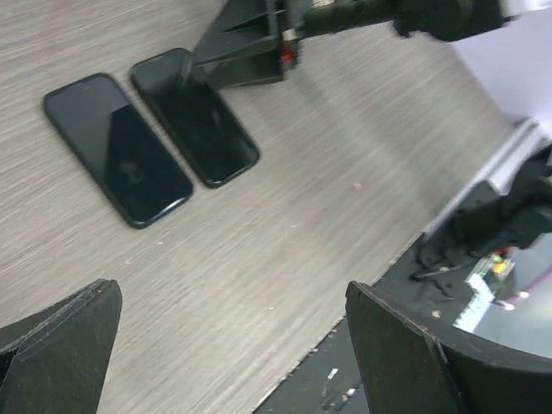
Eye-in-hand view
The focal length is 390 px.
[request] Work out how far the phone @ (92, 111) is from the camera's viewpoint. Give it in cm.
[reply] 35.9cm
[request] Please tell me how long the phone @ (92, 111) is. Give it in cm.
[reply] 15.0cm
